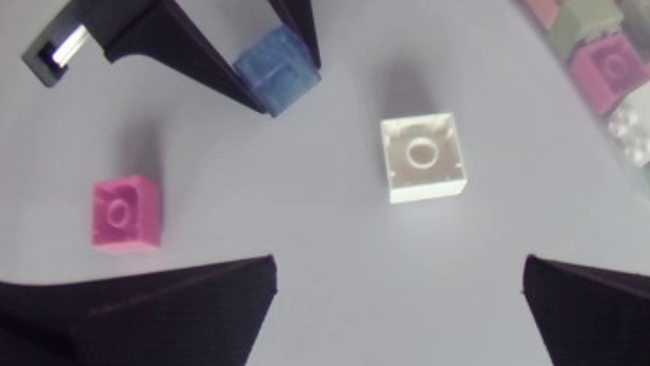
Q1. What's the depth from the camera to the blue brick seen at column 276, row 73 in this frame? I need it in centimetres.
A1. 17.7 centimetres

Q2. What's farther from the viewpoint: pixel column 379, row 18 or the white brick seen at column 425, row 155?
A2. pixel column 379, row 18

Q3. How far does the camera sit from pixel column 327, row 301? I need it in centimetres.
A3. 17.0 centimetres

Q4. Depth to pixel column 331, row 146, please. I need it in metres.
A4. 0.191 metres

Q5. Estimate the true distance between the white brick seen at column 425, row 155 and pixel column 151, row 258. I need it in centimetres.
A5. 14.0 centimetres

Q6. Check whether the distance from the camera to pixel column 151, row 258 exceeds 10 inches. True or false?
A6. false

